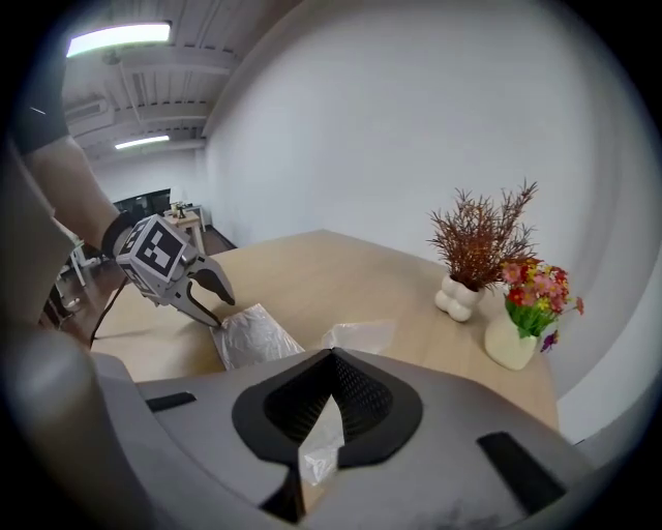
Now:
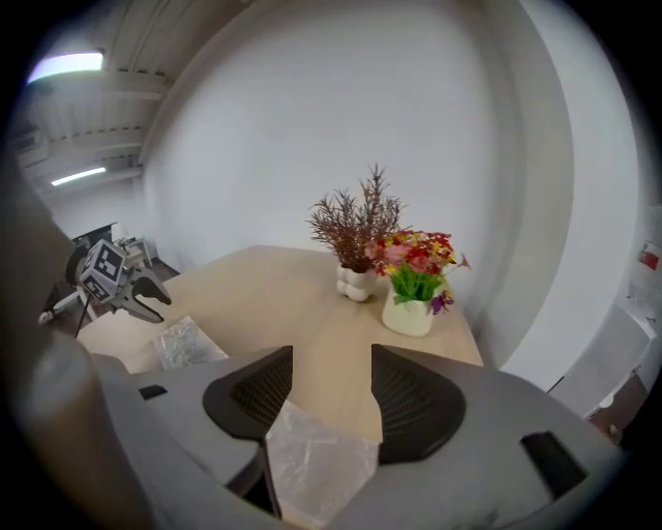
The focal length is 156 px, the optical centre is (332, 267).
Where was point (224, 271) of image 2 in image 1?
[296, 253]
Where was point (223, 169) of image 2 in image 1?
[297, 145]
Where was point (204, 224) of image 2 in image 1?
[267, 199]
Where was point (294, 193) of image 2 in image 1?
[379, 181]
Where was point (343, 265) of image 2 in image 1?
[453, 277]
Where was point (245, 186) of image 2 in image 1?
[321, 166]
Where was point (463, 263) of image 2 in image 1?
[578, 306]
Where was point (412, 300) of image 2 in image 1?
[528, 335]
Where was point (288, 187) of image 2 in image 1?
[372, 174]
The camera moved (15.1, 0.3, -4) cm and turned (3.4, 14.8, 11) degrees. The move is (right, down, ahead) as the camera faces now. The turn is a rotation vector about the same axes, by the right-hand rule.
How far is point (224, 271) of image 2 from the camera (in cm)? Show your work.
In image 1: (296, 253)
Lens distortion: too large to triangulate
Depth ~ 55.3 cm
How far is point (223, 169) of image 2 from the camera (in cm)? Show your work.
In image 1: (297, 145)
Lens distortion: too large to triangulate
Depth ~ 83.1 cm
